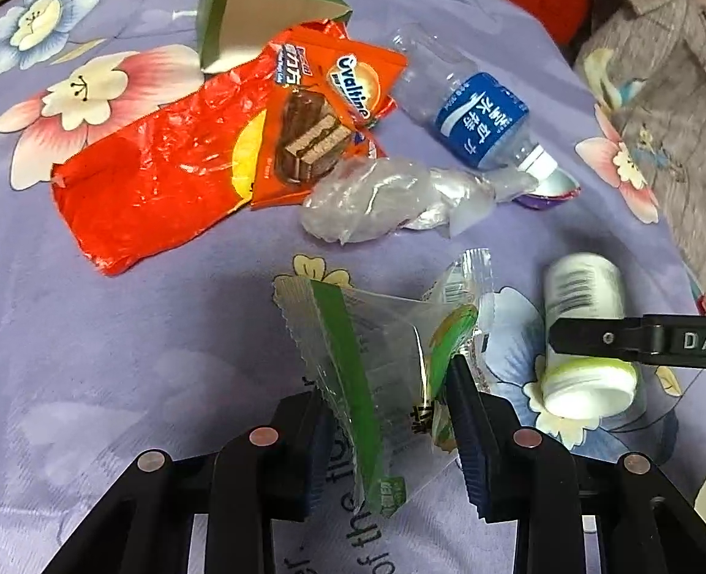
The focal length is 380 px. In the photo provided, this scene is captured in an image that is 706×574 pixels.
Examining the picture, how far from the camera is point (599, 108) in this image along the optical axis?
34.8cm

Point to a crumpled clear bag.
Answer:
(379, 198)

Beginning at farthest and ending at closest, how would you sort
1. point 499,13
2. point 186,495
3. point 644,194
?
point 499,13 > point 644,194 > point 186,495

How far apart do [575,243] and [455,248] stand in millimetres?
122

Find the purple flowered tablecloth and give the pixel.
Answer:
(67,342)

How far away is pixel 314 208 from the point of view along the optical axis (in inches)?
6.44

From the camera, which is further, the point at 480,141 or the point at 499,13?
the point at 499,13

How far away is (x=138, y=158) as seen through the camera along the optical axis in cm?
16.8

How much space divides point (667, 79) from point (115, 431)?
0.884 m

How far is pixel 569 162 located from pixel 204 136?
32.9cm

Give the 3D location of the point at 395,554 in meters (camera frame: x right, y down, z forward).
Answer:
(0.015, 0.115, 0.131)

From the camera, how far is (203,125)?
18.4 centimetres

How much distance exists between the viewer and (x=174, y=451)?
0.130 metres

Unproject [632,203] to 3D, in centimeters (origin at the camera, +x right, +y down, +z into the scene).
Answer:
(30.2, -9.0, 32.0)

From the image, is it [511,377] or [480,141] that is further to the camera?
[480,141]

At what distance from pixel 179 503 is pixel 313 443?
0.035 meters

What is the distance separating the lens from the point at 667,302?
26.5 cm

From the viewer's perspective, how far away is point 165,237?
0.547ft

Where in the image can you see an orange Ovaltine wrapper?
(330, 116)

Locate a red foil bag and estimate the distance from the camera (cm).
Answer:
(158,189), 17.1 cm

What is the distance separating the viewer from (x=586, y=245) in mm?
265

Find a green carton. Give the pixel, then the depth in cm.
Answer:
(256, 15), 19.1 cm
